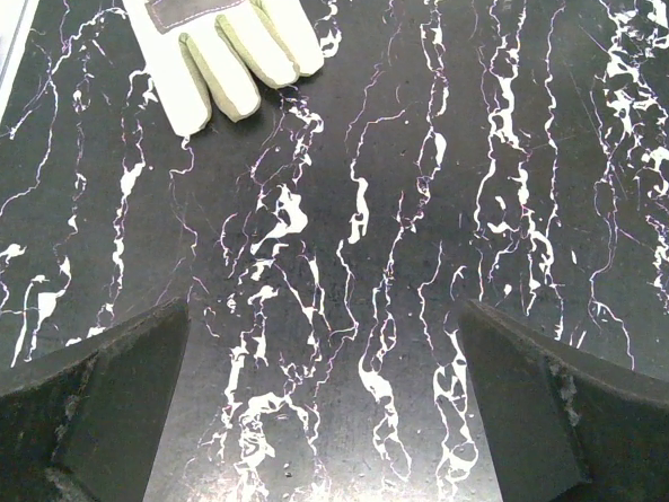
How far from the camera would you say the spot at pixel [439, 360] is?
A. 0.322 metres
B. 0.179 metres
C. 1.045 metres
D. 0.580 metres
A
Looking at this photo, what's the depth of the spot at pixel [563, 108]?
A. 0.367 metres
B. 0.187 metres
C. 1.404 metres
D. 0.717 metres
A
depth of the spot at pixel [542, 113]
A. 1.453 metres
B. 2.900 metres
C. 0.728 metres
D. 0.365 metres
D
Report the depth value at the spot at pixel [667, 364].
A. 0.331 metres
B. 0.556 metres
A
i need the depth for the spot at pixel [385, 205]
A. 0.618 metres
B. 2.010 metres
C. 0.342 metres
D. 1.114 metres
C
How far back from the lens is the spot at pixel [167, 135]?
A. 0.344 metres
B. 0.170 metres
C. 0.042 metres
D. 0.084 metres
A
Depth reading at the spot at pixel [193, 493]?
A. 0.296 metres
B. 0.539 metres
A
